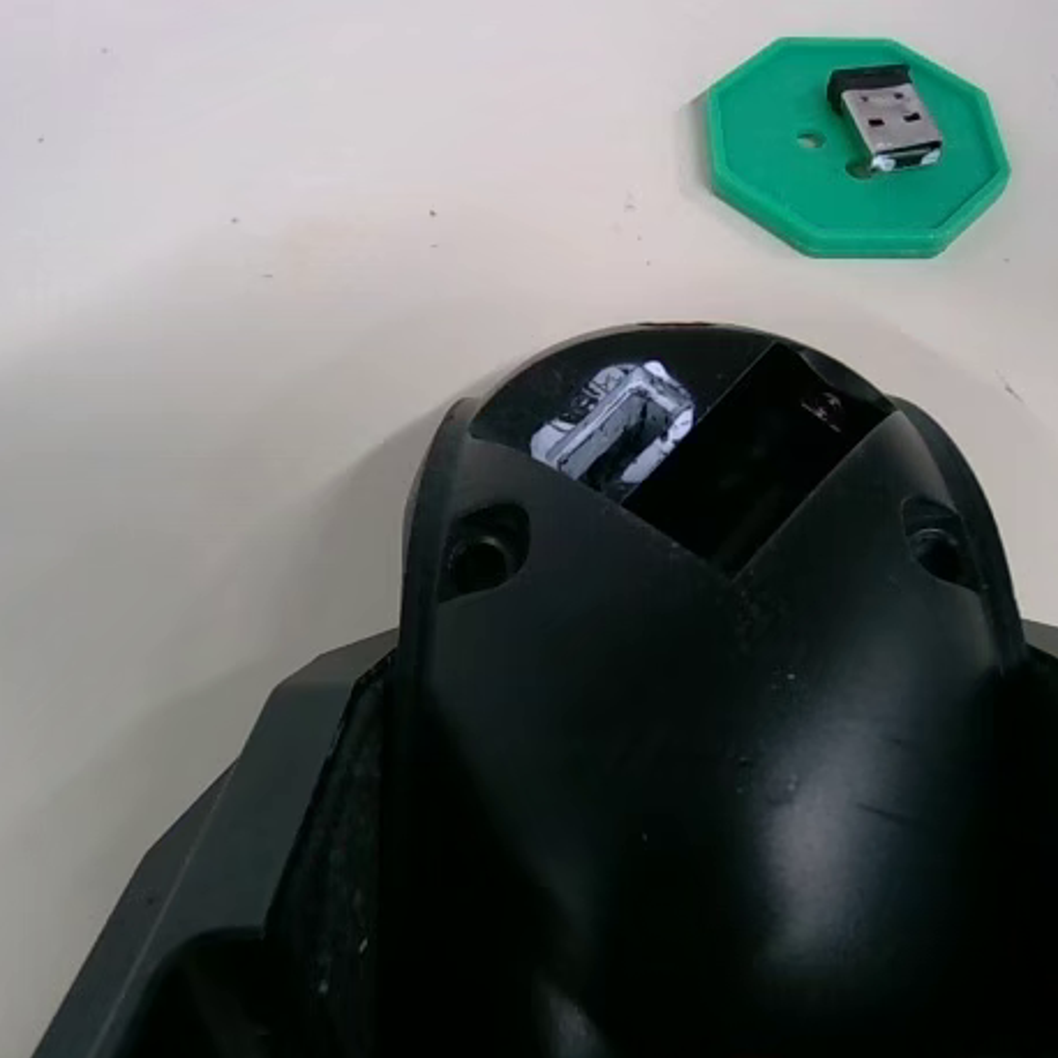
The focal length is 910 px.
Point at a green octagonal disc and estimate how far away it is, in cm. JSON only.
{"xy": [781, 148], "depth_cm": 14.8}
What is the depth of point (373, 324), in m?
0.134
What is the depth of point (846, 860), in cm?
7.3
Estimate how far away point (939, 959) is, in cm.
7.3
